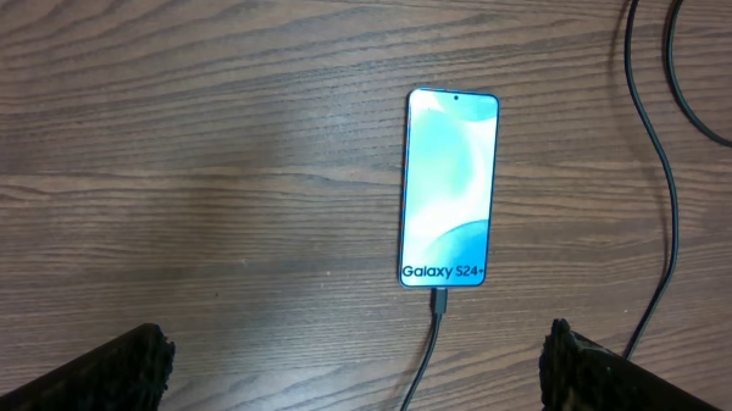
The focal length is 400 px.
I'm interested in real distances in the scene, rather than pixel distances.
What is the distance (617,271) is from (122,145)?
1.413 ft

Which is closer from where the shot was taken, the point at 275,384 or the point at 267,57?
the point at 267,57

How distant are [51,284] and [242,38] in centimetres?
22.2

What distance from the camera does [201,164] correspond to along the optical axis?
287 millimetres

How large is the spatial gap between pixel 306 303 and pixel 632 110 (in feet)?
1.084

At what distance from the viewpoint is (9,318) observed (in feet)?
0.897

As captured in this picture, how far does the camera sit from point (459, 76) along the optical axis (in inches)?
12.52

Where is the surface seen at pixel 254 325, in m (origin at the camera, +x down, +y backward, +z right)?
(0.094, -0.309, -0.087)

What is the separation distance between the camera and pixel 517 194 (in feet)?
1.117

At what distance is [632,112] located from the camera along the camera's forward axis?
35.4cm

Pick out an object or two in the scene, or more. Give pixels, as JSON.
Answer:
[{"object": "black charger cable", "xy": [432, 334]}]

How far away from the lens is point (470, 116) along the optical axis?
31.5 cm

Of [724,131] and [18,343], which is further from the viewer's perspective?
[724,131]

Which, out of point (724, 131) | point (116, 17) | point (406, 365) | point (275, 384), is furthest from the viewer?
point (724, 131)

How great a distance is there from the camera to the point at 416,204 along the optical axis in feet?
1.035

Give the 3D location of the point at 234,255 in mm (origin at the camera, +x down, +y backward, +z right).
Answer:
(38, -300, -99)

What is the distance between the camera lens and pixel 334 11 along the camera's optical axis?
293 mm

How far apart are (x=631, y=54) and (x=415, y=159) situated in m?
0.220
